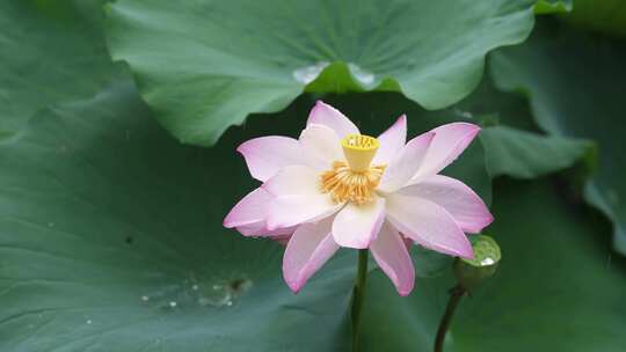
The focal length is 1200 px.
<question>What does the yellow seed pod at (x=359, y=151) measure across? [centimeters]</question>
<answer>I'd put it at 2.7 cm.</answer>
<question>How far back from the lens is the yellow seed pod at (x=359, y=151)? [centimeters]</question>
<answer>Depth: 87.3 cm.</answer>
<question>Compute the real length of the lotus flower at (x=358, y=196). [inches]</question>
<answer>I'd guess 7.0 in.</answer>
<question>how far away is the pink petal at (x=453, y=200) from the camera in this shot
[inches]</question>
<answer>Approximately 34.7 in.</answer>
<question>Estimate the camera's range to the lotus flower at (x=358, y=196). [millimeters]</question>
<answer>I'd estimate 870 mm.</answer>
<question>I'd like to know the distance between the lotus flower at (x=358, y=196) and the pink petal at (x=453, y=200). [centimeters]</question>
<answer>roughly 7.1 cm</answer>
